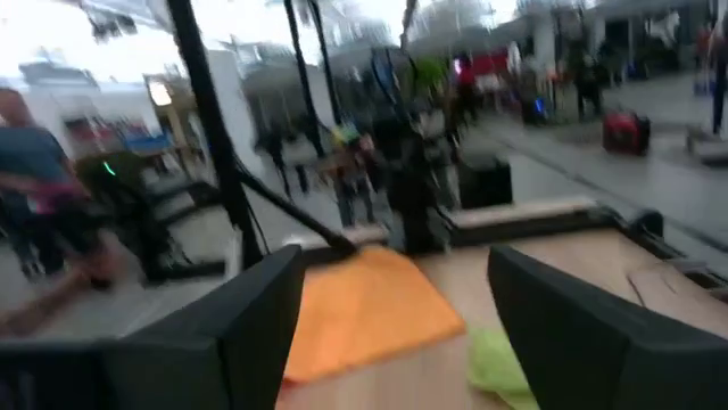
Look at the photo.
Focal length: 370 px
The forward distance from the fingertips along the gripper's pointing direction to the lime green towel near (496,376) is 19.2 cm.
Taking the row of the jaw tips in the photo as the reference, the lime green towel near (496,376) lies below it.
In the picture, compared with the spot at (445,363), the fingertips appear higher.
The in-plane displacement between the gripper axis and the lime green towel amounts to 12.3 cm to the right and 23.6 cm down.
